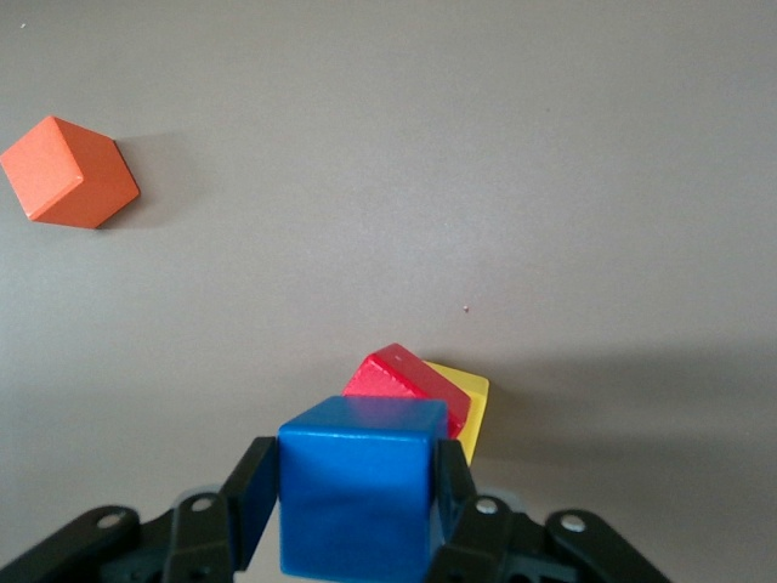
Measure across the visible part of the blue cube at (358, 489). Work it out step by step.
Real size ≈ 4.6 cm
Edge pixels: (279, 487), (431, 491)
Size in pixels = √((431 − 279)² + (491 − 487)²) = 152 px
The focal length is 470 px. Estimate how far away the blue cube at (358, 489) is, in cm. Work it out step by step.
Depth = focal length × real size / size in pixels = 470 × 4.6 / 152 = 14.2 cm
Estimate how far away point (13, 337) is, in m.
0.36
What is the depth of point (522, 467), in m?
0.28
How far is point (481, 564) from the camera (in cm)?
8.8
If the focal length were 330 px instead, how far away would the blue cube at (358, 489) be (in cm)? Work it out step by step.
Depth = focal length × real size / size in pixels = 330 × 4.6 / 152 = 10.0 cm
